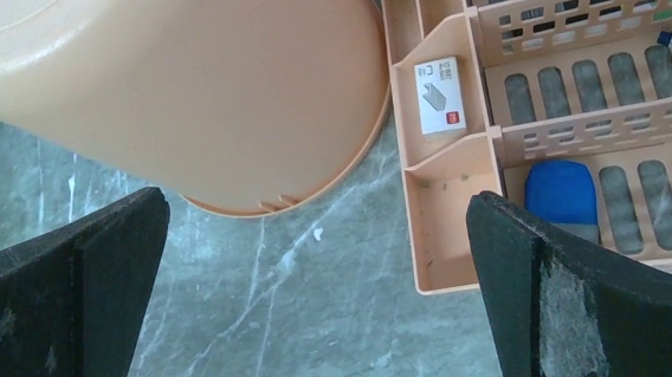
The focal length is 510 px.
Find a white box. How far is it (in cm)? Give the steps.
Location: (439, 90)
Endpoints: (418, 98), (460, 93)
Size in the image = √((460 − 418)² + (98 − 93)²) = 42 px
Real size ≈ 2.9 cm
Distance from the camera = focal length × real size ÷ size in the image = 510 × 2.9 ÷ 42 = 35.2 cm
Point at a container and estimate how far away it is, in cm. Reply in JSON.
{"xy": [143, 17], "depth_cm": 21.0}
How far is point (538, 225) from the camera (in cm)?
11.2
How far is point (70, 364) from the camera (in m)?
0.093
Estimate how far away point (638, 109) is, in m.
0.277
